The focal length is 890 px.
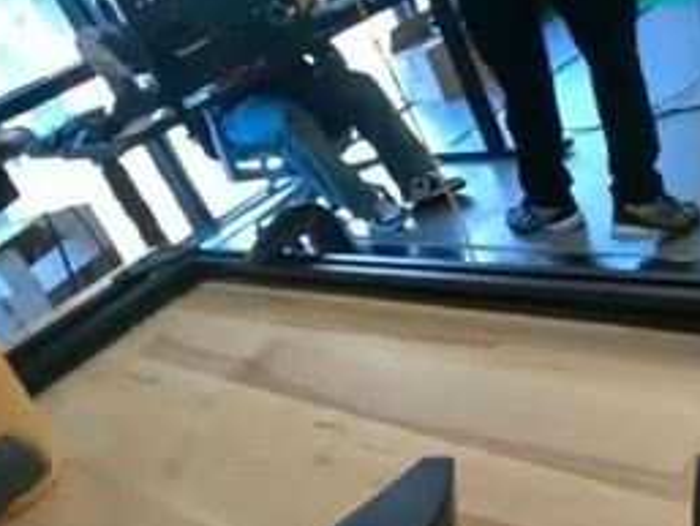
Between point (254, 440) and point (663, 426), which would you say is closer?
point (663, 426)

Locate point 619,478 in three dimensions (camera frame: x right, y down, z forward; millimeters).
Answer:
(103, 82, 323)

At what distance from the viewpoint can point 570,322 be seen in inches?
17.43

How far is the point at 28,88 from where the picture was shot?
3.68 metres

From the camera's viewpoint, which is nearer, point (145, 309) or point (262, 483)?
point (262, 483)

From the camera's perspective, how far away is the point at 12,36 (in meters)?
3.65

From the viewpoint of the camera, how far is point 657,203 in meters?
2.36

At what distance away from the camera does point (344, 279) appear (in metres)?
0.61

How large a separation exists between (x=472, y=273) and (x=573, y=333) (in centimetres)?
9.8

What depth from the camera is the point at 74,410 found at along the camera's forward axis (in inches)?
25.21

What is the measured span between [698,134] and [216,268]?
104.80 inches

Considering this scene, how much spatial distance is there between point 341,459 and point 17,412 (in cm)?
20.9

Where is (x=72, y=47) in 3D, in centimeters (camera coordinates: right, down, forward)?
(-105.4, -82.8, 377.3)

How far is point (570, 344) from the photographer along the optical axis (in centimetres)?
42.6

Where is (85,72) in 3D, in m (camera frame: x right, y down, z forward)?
(-1.007, -0.736, 3.777)

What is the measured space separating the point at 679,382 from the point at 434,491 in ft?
0.99

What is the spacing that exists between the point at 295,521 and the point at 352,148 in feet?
8.39

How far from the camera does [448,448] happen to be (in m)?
0.40

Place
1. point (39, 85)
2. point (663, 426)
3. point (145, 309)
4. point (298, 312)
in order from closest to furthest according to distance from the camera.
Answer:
1. point (663, 426)
2. point (298, 312)
3. point (145, 309)
4. point (39, 85)

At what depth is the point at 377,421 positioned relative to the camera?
0.44 metres

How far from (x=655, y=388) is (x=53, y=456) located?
36.6 centimetres

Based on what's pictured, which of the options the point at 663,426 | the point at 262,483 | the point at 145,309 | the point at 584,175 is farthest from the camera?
the point at 584,175
